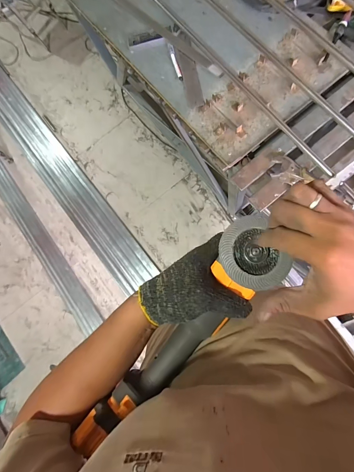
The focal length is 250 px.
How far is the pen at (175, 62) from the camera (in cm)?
76.5
